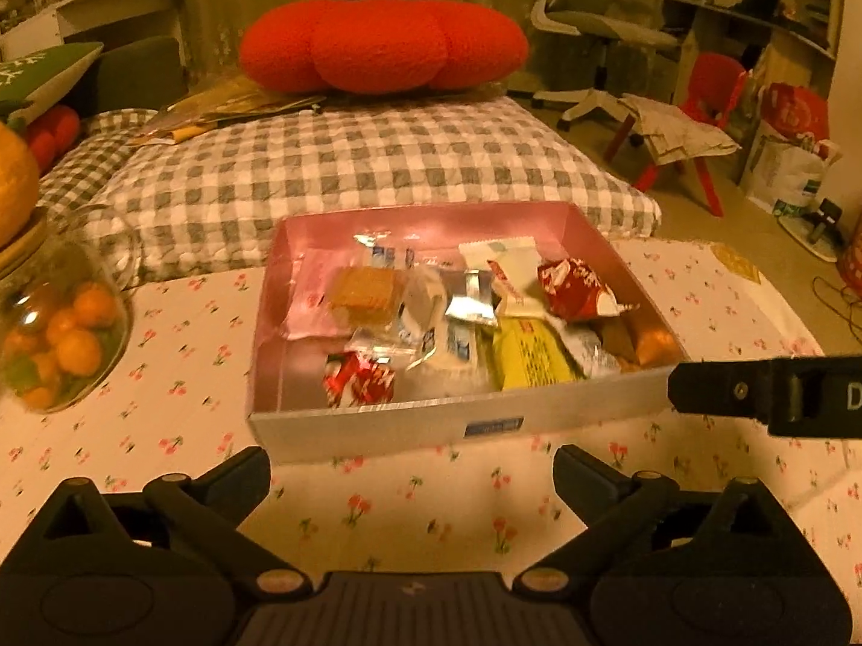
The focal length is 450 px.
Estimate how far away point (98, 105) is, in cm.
57.0
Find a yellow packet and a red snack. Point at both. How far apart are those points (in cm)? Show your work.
Yellow packet: at (530, 358), depth ~ 26.2 cm
Red snack: at (577, 296), depth ~ 26.8 cm
Difference across the image ~ 5.1 cm
Depth difference = 26.8 - 26.2 = 0.6 cm
Straight-line distance = sqrt(difference across the image**2 + depth difference**2) = sqrt(5.1**2 + 0.6**2) = 5.1 cm
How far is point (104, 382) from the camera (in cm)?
28.6
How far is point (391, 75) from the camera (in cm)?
41.6
